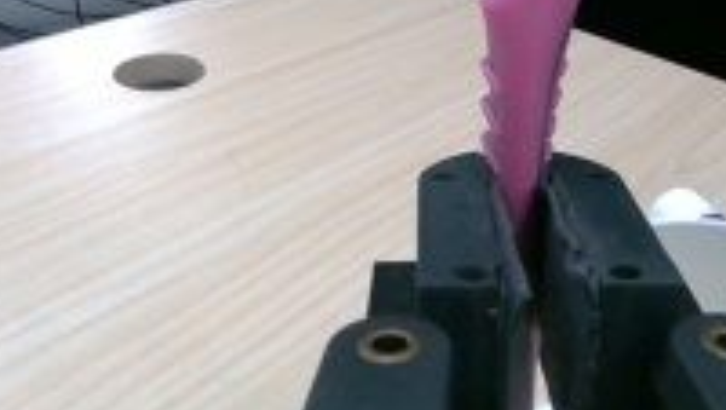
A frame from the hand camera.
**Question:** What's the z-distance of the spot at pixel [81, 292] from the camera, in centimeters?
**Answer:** About 30.0 cm from the camera.

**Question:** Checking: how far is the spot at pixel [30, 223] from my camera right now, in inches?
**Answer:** 13.1 in.

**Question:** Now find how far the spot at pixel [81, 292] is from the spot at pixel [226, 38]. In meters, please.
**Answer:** It comes to 0.248 m.

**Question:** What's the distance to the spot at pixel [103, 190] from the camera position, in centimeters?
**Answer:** Estimated at 35.6 cm.

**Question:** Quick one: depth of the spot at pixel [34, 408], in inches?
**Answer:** I'd say 10.1 in.

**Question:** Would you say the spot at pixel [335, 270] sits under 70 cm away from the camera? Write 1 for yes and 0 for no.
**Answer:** 1

